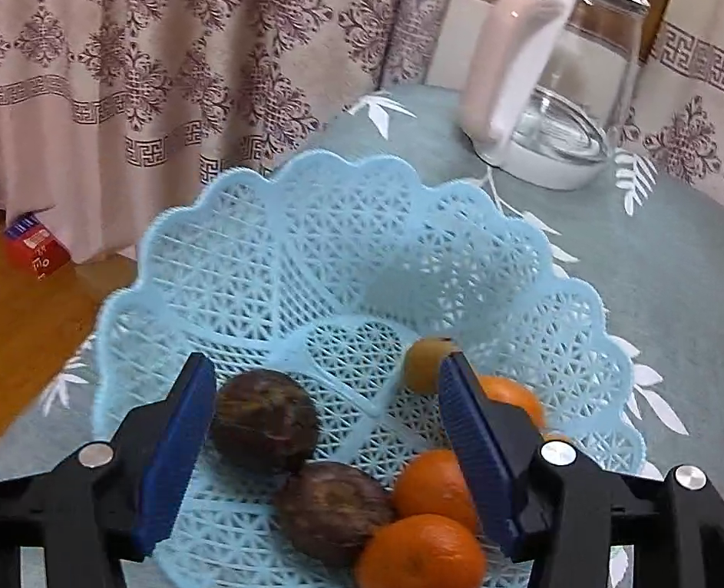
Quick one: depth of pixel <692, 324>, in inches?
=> 11.8
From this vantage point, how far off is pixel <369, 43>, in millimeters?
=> 529
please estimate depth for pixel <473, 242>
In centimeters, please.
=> 23.6
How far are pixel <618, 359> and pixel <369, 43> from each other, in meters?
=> 0.489
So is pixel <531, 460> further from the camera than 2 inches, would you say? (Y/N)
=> Y
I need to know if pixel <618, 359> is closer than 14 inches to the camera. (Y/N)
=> Y
